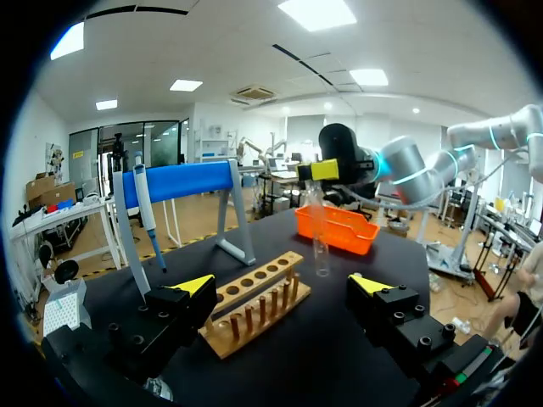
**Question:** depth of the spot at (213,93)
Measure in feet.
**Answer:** About 11.2 ft.

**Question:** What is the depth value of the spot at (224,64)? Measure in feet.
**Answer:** 6.8 ft.

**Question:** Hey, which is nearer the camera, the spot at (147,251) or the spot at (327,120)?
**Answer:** The closer one is the spot at (147,251).

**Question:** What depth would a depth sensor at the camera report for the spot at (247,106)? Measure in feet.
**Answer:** 15.3 ft from the camera.

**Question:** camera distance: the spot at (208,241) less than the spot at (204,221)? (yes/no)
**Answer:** Yes.

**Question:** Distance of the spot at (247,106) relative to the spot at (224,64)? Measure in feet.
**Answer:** Just about 8.9 ft.

